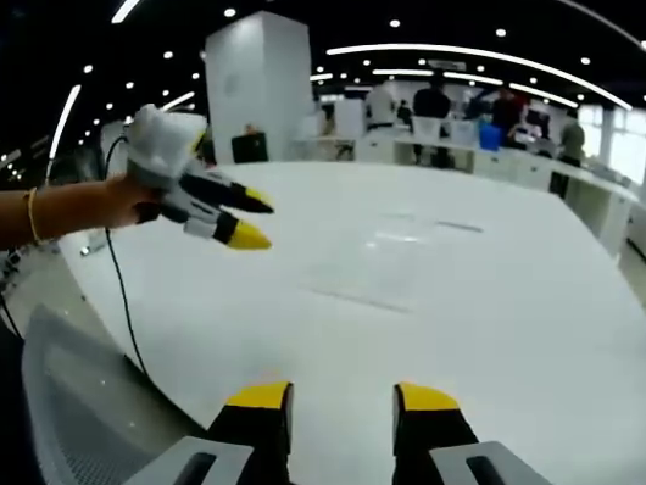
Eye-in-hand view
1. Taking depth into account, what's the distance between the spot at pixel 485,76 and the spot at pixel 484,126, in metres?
About 3.668 m, straight-line.
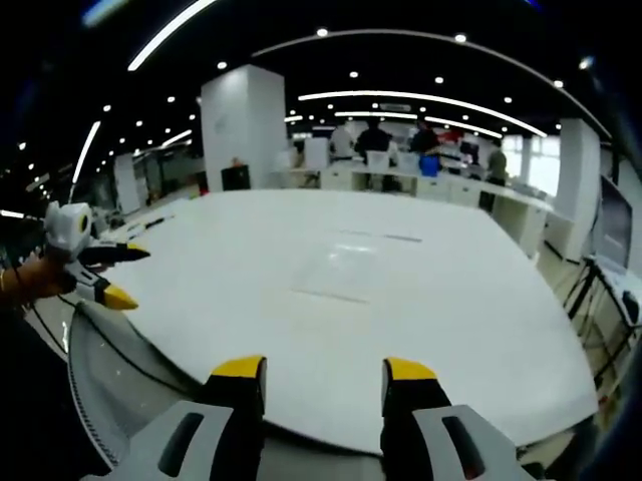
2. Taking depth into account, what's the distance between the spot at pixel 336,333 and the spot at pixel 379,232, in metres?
About 0.434 m, straight-line.
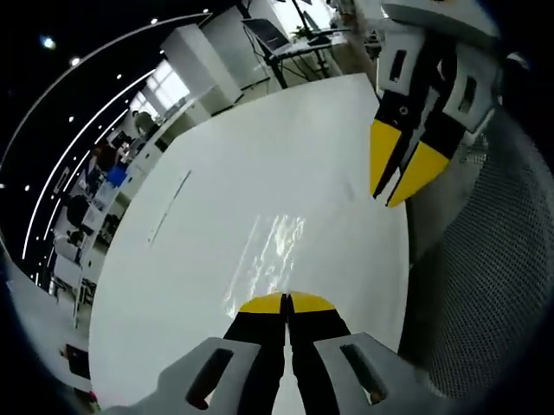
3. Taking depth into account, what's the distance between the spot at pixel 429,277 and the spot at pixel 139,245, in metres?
About 0.711 m, straight-line.
